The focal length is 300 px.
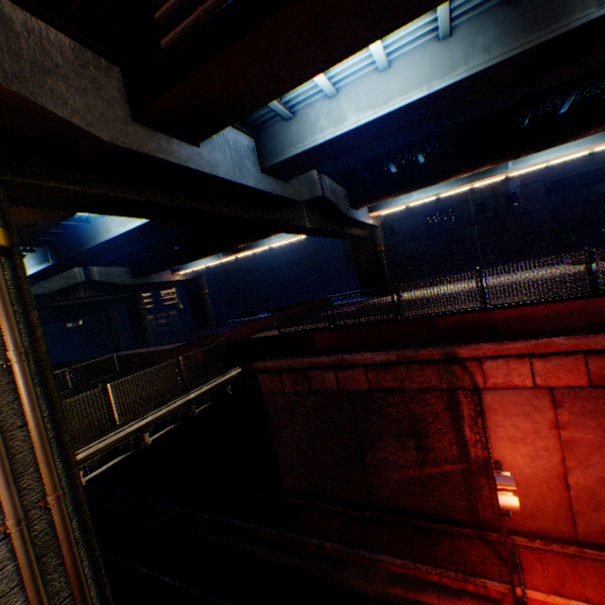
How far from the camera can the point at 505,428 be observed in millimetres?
9117

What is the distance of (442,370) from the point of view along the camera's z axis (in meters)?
9.64

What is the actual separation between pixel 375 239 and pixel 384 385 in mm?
23343

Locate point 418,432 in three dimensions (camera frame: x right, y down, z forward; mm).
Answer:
(3963, 4448, 10352)

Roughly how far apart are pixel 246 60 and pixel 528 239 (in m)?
39.2

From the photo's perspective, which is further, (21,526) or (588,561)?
(588,561)

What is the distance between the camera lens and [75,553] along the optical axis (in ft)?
17.4

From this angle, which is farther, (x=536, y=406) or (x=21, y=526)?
(x=536, y=406)

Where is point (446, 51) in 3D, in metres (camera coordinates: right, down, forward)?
(4.19, -7.29, 8.79)

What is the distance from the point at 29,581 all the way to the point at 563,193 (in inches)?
1793

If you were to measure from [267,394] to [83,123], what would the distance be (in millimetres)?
10713

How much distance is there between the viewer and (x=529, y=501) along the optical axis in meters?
9.11

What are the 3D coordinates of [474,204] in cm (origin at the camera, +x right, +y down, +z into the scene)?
(2081, -1187, 3669)

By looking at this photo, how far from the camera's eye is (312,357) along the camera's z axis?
37.9 feet

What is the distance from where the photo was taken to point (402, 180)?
20109mm

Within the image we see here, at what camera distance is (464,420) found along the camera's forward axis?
9.62 metres

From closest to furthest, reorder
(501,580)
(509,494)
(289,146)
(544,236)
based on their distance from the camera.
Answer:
1. (509,494)
2. (501,580)
3. (289,146)
4. (544,236)

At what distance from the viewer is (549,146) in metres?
17.4

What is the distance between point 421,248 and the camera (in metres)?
39.7

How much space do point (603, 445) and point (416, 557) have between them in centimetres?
628

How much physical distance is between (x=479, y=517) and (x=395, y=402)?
14.4 ft

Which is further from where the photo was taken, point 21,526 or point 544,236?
point 544,236

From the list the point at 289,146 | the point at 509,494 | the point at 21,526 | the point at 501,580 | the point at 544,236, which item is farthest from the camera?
the point at 544,236
